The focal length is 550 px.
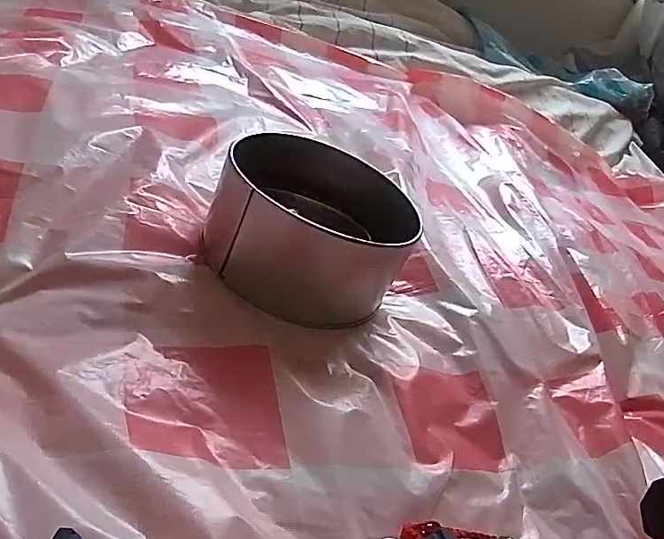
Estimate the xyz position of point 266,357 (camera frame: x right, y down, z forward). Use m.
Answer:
(-0.026, 0.035, 0.216)

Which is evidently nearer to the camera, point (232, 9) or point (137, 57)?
point (137, 57)

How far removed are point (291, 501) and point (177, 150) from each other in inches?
8.65

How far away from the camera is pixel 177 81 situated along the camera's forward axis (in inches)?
16.61

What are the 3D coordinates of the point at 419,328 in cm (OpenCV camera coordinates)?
(4.5, 2.9, 27.9)

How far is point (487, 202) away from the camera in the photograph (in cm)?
46.3

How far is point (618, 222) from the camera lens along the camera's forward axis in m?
0.700

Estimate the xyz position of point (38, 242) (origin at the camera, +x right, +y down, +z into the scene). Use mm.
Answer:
(-125, -17, 215)

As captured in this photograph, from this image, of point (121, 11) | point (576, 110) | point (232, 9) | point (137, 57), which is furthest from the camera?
point (576, 110)

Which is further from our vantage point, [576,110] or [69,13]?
[576,110]

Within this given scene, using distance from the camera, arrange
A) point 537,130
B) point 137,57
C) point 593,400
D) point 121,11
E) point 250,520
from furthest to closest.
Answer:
point 537,130 > point 121,11 > point 137,57 > point 593,400 > point 250,520

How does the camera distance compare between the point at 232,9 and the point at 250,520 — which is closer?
the point at 250,520

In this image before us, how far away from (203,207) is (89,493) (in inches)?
6.84

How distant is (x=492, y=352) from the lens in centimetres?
28.0

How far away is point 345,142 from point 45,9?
0.329 metres

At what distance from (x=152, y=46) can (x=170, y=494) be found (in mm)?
435

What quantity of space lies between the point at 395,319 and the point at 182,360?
11.8 cm

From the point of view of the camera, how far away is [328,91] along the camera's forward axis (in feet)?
1.751

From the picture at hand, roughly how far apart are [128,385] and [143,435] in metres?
0.023

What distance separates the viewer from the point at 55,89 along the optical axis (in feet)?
1.016

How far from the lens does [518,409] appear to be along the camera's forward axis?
257 millimetres

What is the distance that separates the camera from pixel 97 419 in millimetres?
162

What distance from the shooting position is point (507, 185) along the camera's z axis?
49.0 centimetres
